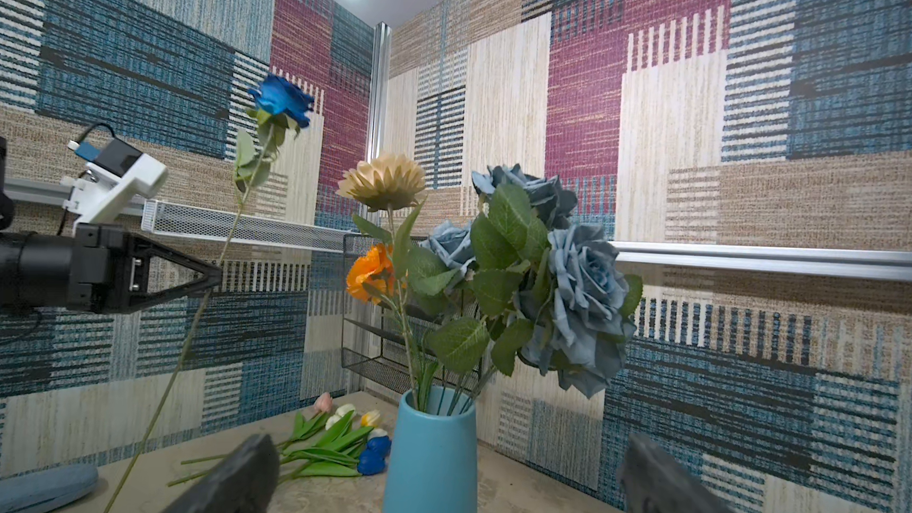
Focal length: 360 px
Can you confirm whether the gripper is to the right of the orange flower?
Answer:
yep
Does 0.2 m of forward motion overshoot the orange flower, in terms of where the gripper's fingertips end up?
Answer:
nope
